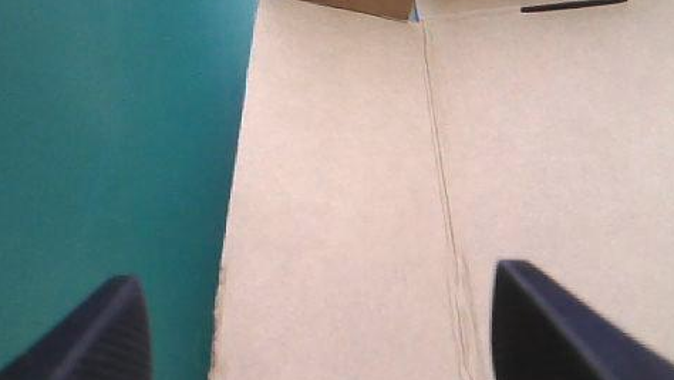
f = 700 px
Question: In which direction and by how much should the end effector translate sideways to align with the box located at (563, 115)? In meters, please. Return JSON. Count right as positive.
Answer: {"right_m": 0.130}

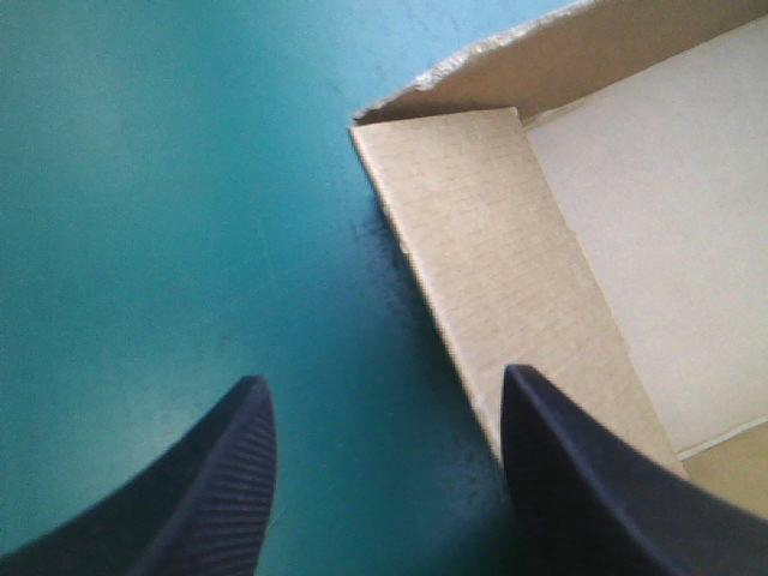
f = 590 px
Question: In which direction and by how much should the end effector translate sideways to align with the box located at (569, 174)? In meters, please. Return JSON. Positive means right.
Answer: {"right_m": 0.098}

